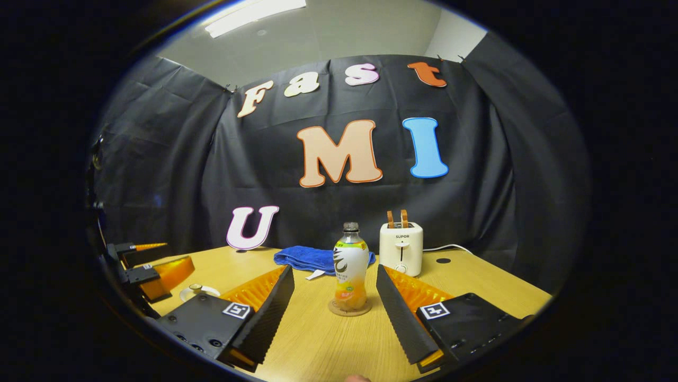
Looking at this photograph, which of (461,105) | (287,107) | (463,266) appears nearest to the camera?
(463,266)

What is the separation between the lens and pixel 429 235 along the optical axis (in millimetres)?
542

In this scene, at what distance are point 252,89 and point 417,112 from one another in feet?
3.360

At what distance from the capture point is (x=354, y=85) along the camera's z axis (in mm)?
687

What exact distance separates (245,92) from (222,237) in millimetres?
1059

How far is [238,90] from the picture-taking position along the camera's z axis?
2.702ft

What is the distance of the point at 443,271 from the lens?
1.178ft

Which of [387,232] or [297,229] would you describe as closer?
[387,232]

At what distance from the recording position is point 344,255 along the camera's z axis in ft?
0.790

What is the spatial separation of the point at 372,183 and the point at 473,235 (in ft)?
1.527

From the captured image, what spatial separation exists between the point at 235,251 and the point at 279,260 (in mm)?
276

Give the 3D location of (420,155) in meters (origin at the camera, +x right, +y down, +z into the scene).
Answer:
(0.304, -0.172, 0.569)

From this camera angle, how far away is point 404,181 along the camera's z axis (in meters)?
0.580

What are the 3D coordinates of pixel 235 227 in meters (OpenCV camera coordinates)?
(-0.484, 0.170, 0.664)

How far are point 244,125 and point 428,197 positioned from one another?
1.001 meters

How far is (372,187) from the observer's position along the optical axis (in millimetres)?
606

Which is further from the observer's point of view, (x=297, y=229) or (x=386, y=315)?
(x=297, y=229)

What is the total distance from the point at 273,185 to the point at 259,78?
0.952 meters

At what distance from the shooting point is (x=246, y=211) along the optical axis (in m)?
0.713

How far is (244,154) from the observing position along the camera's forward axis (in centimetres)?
75.6

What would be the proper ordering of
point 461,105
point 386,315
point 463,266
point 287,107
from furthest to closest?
point 287,107 > point 461,105 > point 463,266 > point 386,315

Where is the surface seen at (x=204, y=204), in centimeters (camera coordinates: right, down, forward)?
(-75.9, 5.8, 72.1)

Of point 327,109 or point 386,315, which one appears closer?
point 386,315
